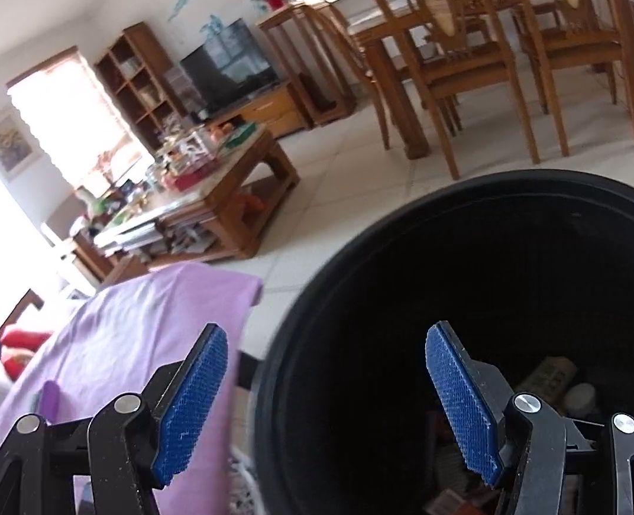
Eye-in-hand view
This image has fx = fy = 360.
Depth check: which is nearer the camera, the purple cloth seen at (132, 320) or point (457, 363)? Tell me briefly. Point (457, 363) is closest.
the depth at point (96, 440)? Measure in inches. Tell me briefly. It's 2.5 in away.
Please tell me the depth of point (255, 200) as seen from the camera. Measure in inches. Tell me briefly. Roughly 84.3 in.
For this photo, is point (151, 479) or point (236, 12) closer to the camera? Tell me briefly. That's point (151, 479).
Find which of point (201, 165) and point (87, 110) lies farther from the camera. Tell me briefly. point (87, 110)
